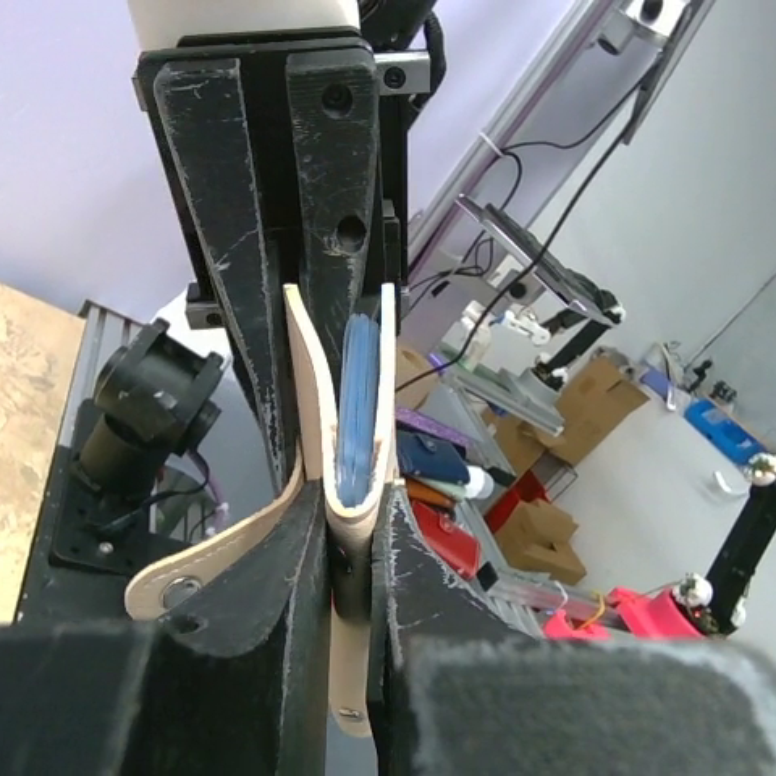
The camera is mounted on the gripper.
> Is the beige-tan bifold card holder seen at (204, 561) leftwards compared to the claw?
yes
